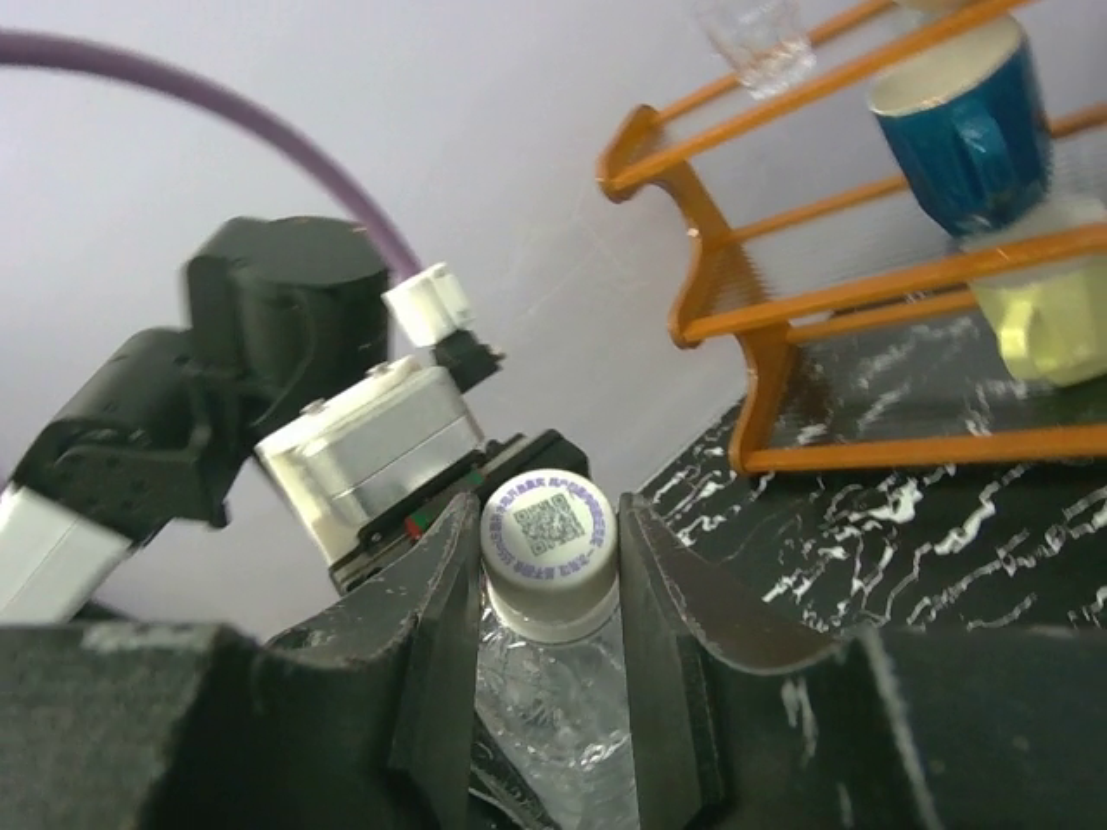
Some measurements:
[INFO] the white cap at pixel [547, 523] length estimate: 1.4 inches
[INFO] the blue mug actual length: 4.5 inches
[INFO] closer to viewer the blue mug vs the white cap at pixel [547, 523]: the white cap
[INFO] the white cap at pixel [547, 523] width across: 1.0 inches
